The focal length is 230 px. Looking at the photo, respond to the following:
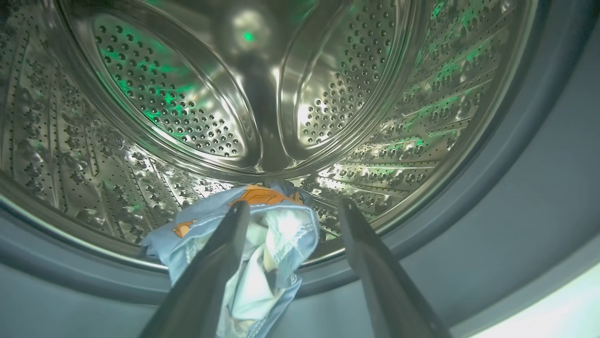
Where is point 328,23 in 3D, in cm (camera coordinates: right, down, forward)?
(4.2, -23.8, 33.8)

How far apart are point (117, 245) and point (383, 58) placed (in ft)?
1.395

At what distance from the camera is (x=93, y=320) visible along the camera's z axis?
13.4 cm

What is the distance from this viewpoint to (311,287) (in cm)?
18.4

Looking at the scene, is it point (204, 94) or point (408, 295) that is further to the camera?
point (204, 94)

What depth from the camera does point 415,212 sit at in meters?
0.165

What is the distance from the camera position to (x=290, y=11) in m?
0.313

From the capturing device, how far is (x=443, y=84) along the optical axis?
30.3cm

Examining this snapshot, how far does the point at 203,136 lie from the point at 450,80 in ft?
1.282

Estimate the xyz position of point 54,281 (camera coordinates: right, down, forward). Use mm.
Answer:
(-152, 61, 134)

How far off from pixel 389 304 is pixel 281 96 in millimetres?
368

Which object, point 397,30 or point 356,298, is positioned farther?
point 397,30

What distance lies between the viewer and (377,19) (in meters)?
0.341

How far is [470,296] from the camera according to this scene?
116mm

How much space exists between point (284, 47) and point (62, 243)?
0.340m

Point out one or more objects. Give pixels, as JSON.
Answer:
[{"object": "drum", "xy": [140, 164]}, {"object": "garment", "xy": [281, 234]}]

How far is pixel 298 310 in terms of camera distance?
0.173 meters
